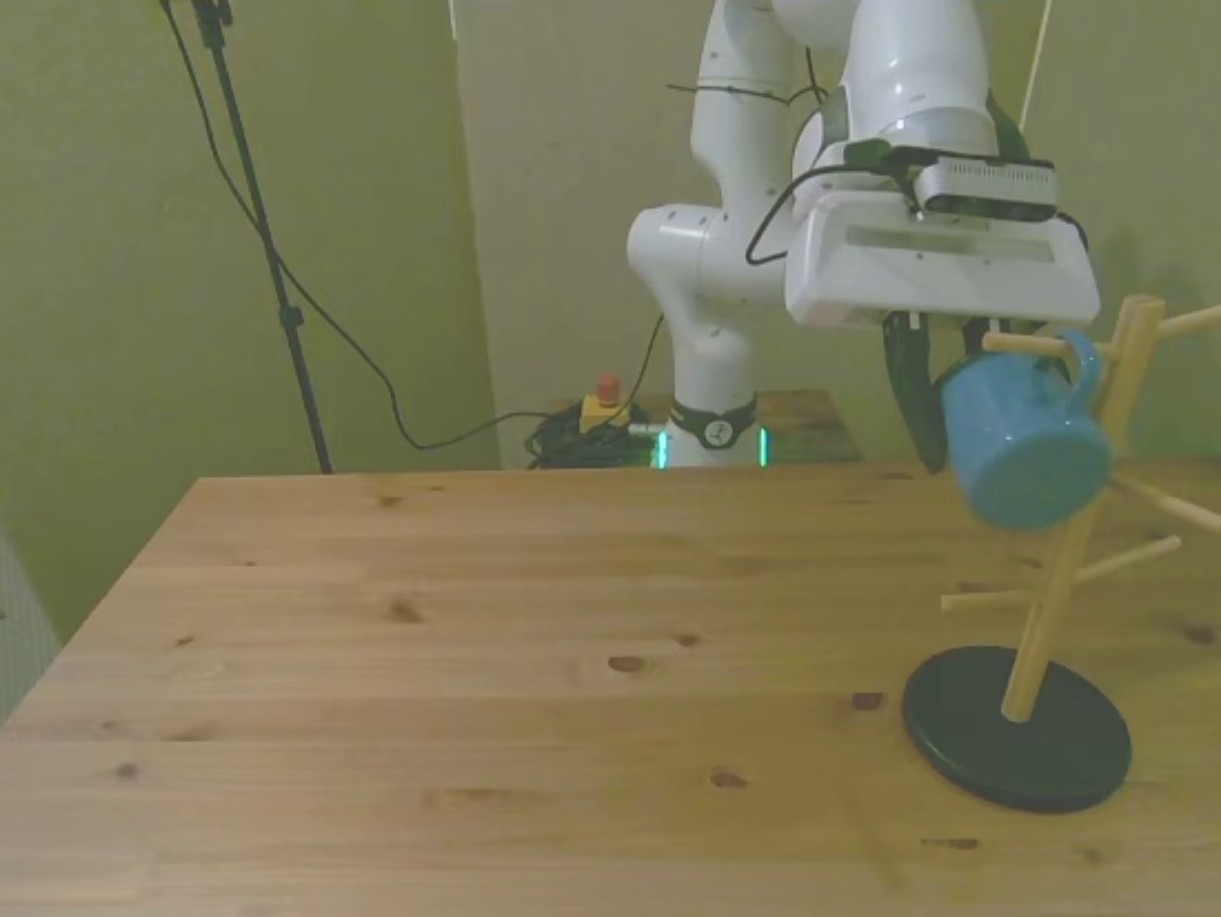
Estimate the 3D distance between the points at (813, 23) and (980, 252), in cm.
32.0
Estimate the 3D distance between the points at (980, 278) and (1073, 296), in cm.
6.3
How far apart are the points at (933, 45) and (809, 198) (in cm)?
12.4
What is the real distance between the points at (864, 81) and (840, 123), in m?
0.03
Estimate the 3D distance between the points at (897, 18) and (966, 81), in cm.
6.4
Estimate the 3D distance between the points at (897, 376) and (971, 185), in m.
0.13
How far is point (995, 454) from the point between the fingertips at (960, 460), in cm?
2.0
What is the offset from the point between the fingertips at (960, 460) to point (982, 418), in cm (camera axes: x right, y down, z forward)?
1.5, -2.6, 0.4
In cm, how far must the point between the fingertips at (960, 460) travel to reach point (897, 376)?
6.5
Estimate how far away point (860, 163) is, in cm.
54.0
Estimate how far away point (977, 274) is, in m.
0.55
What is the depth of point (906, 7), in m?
0.57
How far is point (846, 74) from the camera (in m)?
0.61
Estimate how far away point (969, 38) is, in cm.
56.4
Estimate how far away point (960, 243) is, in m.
0.56
